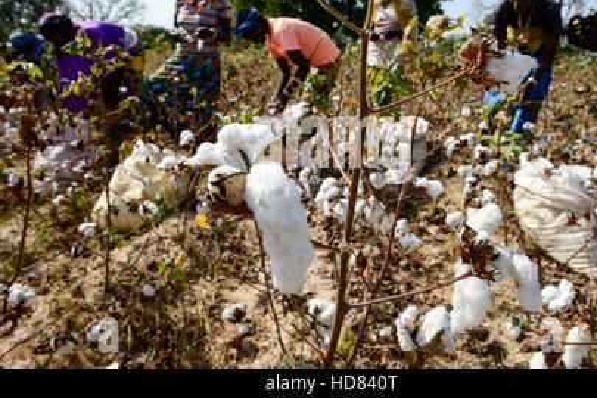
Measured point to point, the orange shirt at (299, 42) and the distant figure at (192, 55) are 0.92 meters apart.
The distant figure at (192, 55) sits 3.51 meters from the camera.
